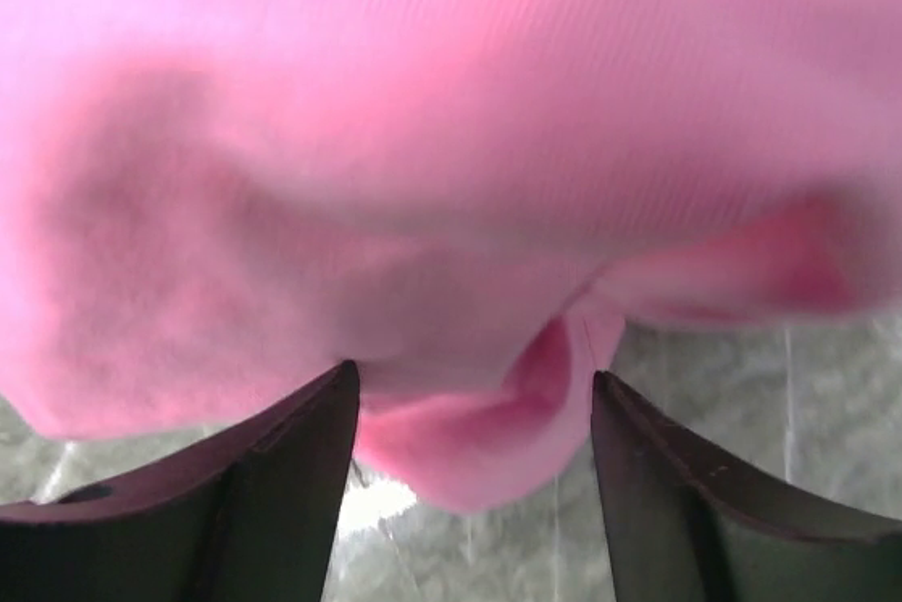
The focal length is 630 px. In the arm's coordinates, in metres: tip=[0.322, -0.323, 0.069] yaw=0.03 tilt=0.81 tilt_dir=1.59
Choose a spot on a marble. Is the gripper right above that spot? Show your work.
Marble: at (885, 415)
Spot straight below the gripper: (475, 373)
Offset right in the picture ≈ 0.131 m
Offset up in the picture ≈ -0.020 m
Picture right, in the arm's axes = (cos(yaw), sin(yaw)) = (cos(0.03), sin(0.03)) = (1.000, 0.030)
Picture up, in the arm's axes = (-sin(yaw), cos(yaw)) = (-0.030, 1.000)
Move = offset right · picture right + offset up · picture up = 0.131 · (1.000, 0.030) + (-0.020) · (-0.030, 1.000) = (0.132, -0.016) m
Target = tip + move = (0.322, -0.323) + (0.132, -0.016) = (0.454, -0.339) m
Length of the move = √(0.132² + (-0.016)²) = 0.133 m
Lined up (within 0.02 m)? 0.133 ≥ 0.02, so no
